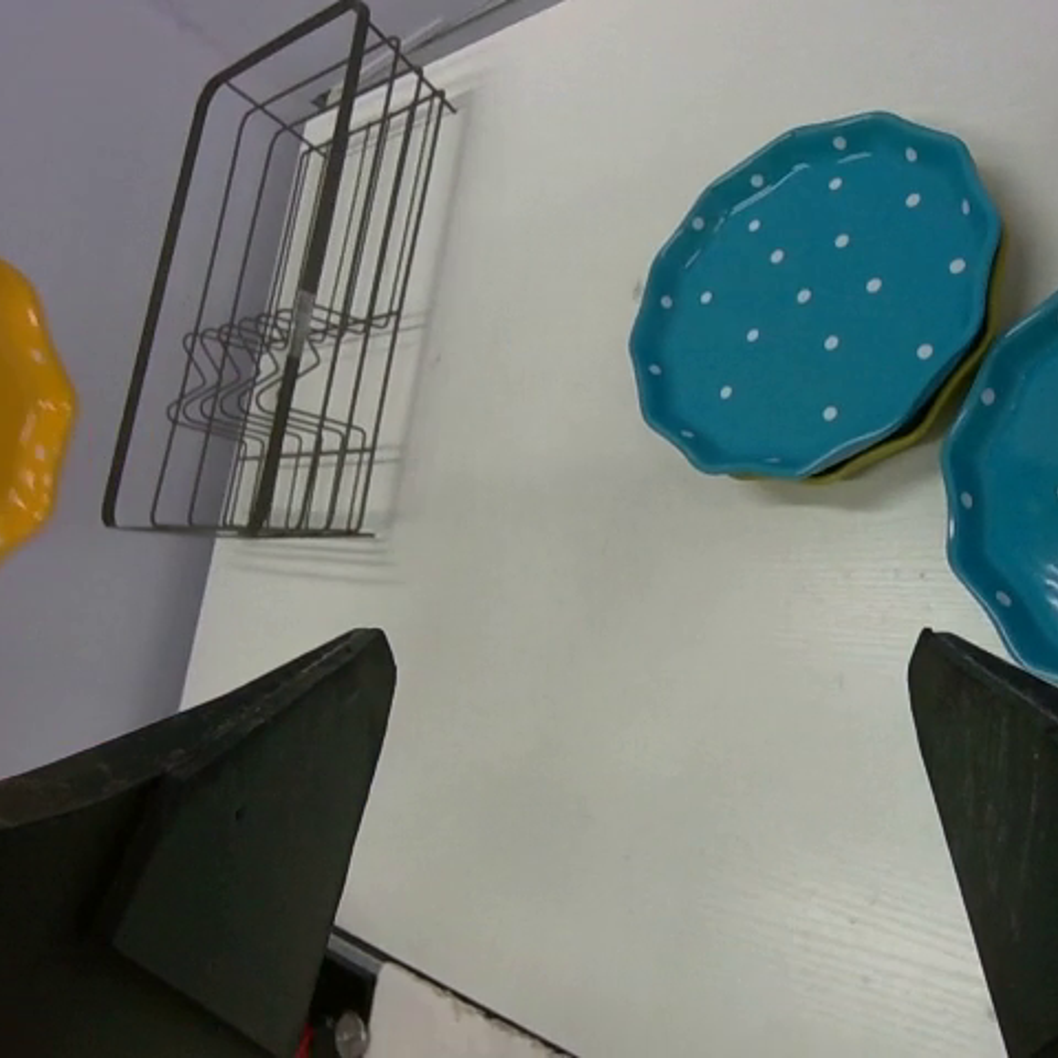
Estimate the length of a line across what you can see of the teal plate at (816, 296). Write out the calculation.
Physical size: about 19.1 cm
Edges: (683, 453), (951, 136)
Size in the image = sqrt((951 - 683)^2 + (453 - 136)^2) = 415 px
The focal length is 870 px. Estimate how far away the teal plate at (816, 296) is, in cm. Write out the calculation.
Depth = focal length * physical size / size in the image = 870 * 19.1 / 415 = 40.0 cm
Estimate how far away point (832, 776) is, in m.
0.404
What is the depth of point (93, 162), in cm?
75.4
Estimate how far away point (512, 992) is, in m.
0.490
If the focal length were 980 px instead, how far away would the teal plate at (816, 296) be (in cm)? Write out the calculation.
Depth = focal length * physical size / size in the image = 980 * 19.1 / 415 = 45.1 cm
